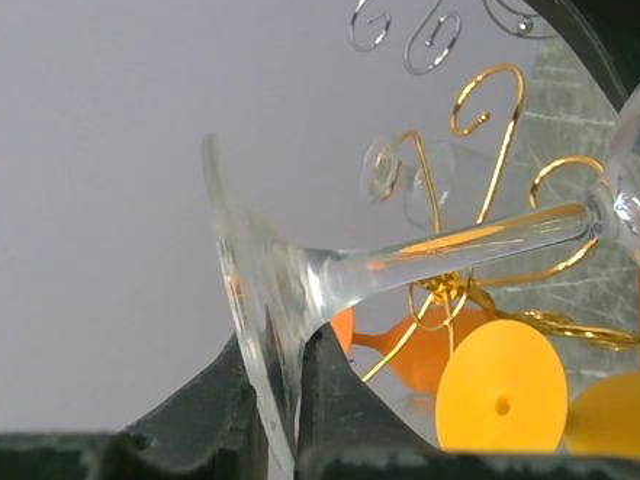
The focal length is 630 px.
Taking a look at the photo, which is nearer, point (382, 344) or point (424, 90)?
point (382, 344)

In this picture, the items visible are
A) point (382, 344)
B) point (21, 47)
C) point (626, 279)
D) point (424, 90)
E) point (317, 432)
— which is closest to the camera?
point (317, 432)

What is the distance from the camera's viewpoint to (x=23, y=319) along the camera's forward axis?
1.938 feet

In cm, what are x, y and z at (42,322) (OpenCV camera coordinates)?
(-26.7, 8.0, 59.8)

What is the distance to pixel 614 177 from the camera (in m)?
0.131

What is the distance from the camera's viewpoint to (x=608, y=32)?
17.3 centimetres

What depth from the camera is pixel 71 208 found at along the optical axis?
60.1 cm

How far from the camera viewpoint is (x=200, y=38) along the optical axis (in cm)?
64.5

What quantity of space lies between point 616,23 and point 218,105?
0.523 metres

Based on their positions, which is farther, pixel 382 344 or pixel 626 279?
pixel 626 279

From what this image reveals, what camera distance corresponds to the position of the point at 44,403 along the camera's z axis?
1.978 ft

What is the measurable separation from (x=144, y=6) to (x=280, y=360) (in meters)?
0.598

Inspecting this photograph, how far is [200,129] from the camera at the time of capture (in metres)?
0.649

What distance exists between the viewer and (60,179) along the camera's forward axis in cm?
59.7

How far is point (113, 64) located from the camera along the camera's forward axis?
61.3cm

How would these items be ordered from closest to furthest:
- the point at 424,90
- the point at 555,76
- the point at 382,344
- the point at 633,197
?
the point at 633,197, the point at 382,344, the point at 424,90, the point at 555,76

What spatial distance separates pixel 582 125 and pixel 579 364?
28.3 centimetres

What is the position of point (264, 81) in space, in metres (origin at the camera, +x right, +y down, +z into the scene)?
(-0.059, -0.169, 0.673)

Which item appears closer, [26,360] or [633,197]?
[633,197]

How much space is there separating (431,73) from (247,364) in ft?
2.254

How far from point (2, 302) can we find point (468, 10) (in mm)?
596

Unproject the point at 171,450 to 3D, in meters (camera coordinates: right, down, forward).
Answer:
(-0.017, 0.024, 0.071)

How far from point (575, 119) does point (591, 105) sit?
0.024m
